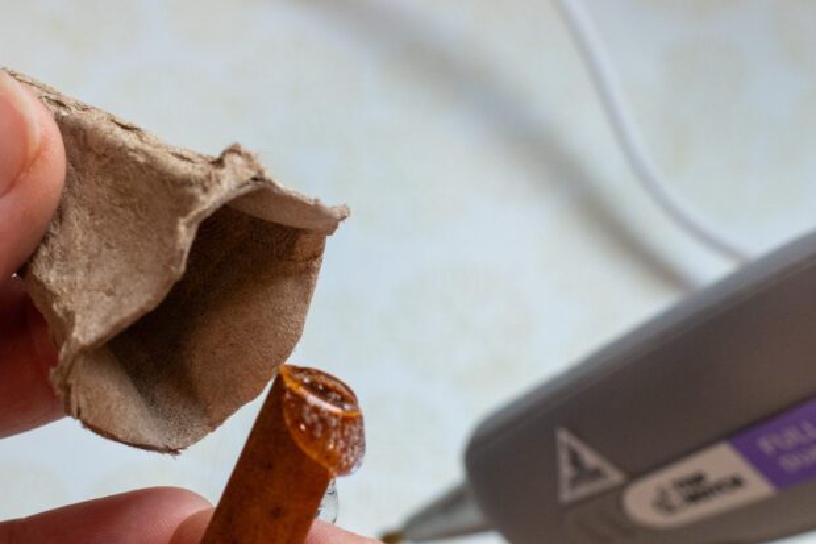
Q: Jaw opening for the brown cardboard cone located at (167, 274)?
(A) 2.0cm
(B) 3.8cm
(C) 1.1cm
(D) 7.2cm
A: (B)
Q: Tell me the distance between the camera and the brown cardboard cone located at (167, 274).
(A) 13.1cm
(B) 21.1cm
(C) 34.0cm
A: (B)
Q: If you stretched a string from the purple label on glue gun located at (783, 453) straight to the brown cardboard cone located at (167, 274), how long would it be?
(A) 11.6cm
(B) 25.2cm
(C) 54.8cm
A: (A)
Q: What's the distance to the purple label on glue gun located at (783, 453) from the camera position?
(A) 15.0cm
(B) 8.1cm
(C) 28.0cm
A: (C)
